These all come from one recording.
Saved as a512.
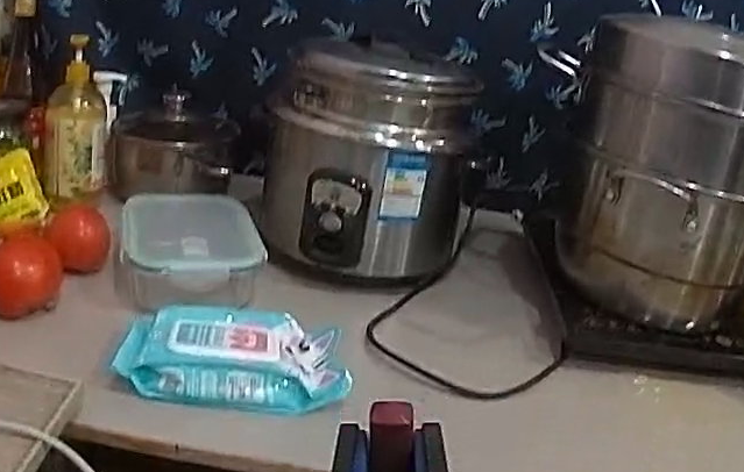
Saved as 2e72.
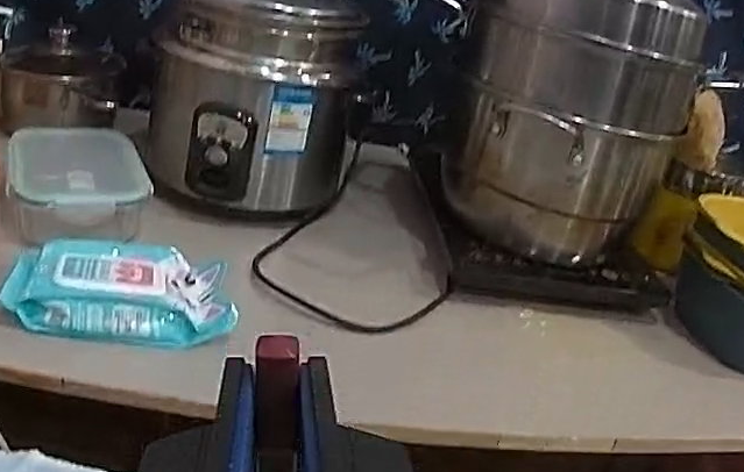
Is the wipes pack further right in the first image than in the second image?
Yes

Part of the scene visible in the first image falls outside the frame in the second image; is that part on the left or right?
Left

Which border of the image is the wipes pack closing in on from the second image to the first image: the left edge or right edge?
Right edge

